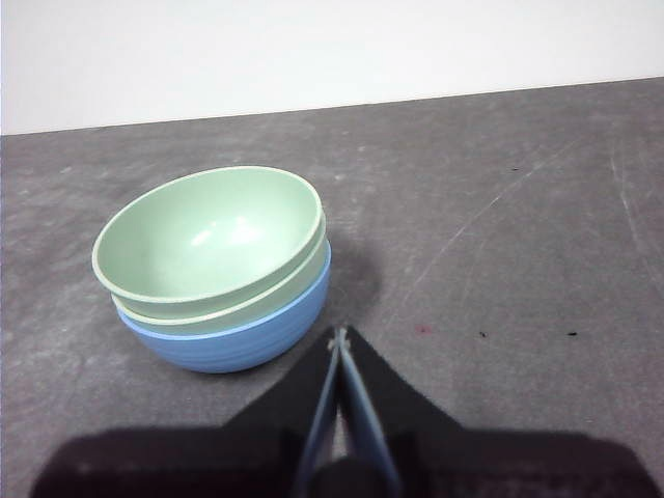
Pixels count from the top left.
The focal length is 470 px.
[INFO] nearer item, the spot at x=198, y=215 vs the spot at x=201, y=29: spot at x=198, y=215
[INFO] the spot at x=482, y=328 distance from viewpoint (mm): 303
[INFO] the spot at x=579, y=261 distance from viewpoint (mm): 346
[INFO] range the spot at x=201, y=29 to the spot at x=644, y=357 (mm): 712
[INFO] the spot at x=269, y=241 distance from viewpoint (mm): 366
